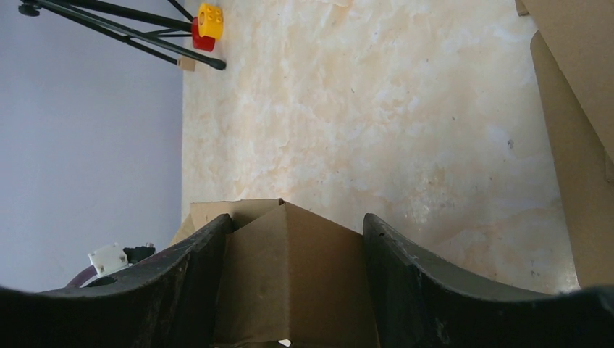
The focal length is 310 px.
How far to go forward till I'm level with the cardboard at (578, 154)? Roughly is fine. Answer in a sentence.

To be level with the cardboard at (578, 154), the gripper must still advance 0.04 m.

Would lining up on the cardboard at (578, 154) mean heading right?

Yep

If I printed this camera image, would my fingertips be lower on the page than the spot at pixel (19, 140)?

Yep.

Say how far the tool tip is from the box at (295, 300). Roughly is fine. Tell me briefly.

Distance from the fingertips to the box at (295, 300): 0.05 m.

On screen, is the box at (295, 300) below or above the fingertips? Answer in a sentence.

The box at (295, 300) appears below the fingertips in the photo.

